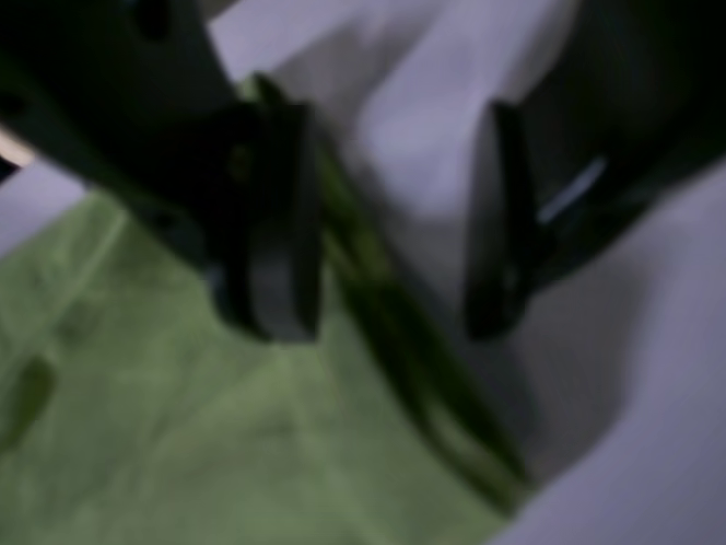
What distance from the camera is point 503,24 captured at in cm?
15.2

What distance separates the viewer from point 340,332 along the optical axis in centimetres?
14.2

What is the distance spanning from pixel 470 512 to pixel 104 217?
0.140m

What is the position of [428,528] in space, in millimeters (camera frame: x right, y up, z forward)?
(14, -55, 125)

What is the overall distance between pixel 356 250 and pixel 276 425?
0.161 feet

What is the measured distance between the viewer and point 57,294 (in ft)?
0.621

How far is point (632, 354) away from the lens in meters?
0.119

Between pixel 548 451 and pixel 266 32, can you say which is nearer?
pixel 548 451

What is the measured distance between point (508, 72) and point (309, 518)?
0.123m

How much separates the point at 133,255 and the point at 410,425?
0.104 metres

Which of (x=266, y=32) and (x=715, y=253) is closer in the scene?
(x=715, y=253)

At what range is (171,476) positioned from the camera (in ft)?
0.507

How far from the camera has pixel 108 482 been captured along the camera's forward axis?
0.542ft

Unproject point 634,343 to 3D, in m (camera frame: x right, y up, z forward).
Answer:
(0.058, -0.015, 0.119)

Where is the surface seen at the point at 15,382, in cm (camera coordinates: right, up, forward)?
(-10.8, -3.4, 18.8)

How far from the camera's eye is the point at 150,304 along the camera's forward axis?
0.577ft

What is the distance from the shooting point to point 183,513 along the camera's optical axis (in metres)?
0.149

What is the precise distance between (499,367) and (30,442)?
0.476 ft

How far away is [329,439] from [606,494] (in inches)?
2.39

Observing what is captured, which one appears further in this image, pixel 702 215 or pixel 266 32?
pixel 266 32

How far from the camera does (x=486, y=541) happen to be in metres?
0.121
